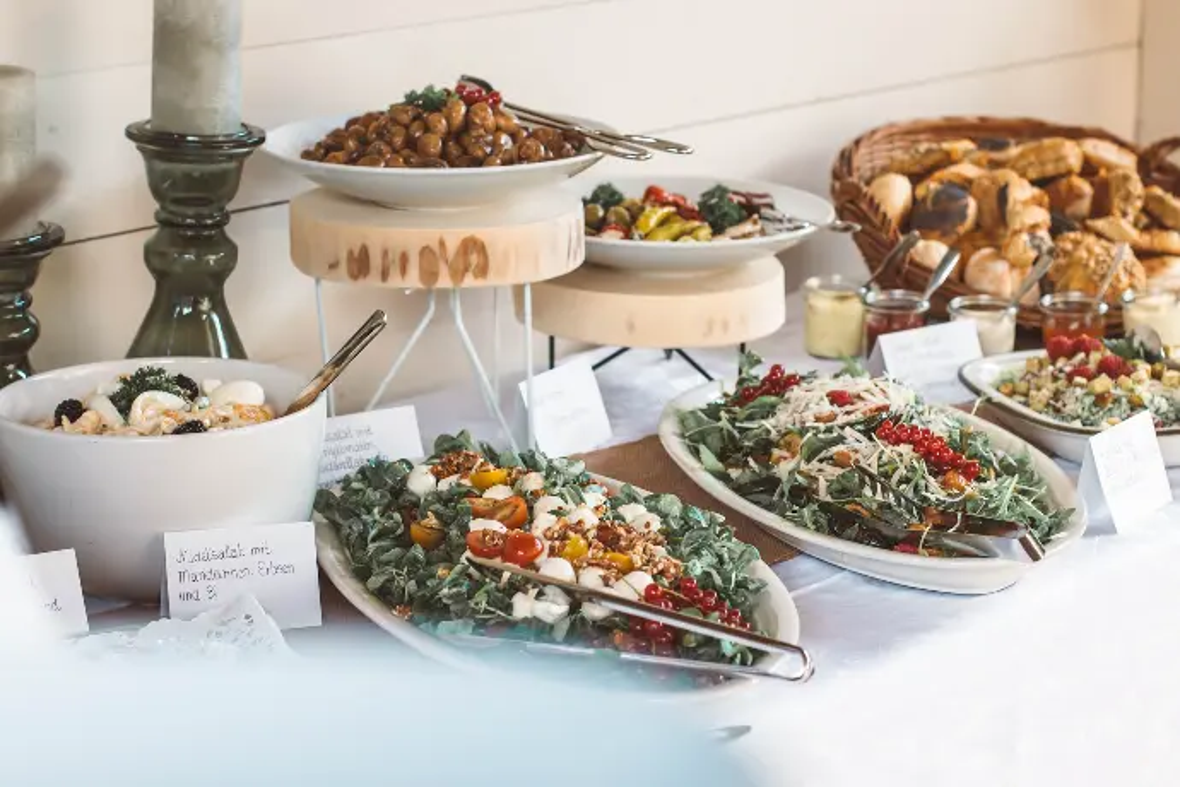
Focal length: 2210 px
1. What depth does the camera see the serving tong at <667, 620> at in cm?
Maybe 163 cm.
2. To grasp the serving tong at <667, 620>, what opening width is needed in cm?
Roughly 4 cm.
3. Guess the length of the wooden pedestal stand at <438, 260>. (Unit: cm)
Around 26 cm, longest side.
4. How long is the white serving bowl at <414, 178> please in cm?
Probably 30 cm.
